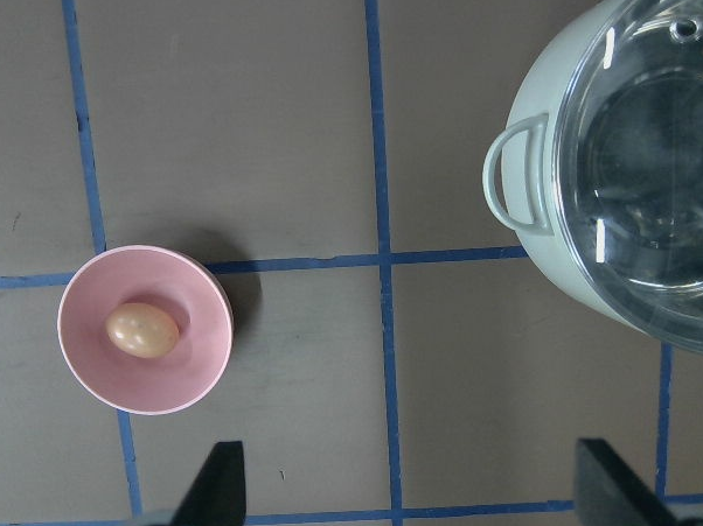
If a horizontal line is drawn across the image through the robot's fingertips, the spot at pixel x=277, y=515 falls below it.
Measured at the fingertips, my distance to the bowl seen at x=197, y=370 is 33 centimetres.
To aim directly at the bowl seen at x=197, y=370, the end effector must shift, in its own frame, down.
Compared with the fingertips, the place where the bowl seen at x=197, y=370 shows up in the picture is higher.
